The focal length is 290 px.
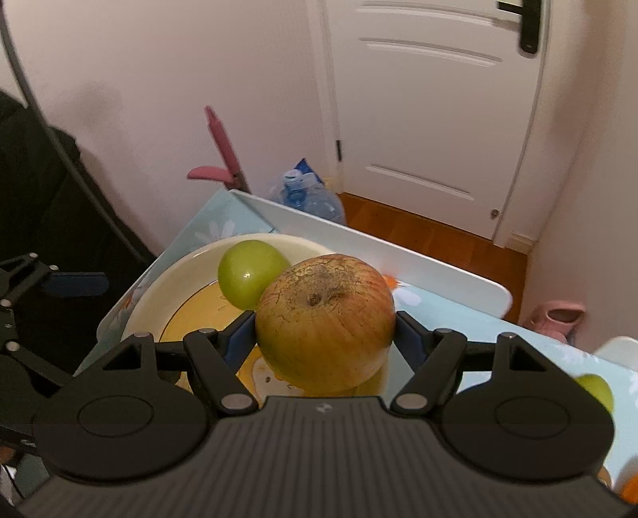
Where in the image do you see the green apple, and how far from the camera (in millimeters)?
(250, 273), 200 millimeters

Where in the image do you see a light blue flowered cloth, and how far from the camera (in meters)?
(458, 315), 0.210 meters

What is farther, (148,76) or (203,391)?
(148,76)

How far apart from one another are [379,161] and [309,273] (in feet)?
3.899

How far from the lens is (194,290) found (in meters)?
0.244

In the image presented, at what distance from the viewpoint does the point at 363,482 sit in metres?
0.036

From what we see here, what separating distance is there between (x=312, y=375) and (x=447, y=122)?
105.3cm

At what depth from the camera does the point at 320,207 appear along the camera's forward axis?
0.862 m

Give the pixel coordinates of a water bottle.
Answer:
(306, 199)

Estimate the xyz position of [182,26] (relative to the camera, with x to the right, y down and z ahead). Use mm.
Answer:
(-346, -541, 525)

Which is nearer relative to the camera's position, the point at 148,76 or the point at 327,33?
the point at 148,76

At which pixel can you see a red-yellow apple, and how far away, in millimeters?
[325,319], 110 millimeters

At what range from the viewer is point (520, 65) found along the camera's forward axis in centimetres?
63.1

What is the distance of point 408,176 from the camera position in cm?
120.7

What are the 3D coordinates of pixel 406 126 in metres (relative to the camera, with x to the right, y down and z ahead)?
(0.317, -0.450, 1.034)

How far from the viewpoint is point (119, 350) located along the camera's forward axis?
0.230 feet

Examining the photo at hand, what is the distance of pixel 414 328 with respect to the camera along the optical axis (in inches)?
4.32

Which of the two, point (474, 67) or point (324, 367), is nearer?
point (324, 367)

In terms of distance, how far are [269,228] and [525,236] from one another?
3.931ft

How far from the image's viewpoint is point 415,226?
1307mm

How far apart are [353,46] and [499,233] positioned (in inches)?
37.86
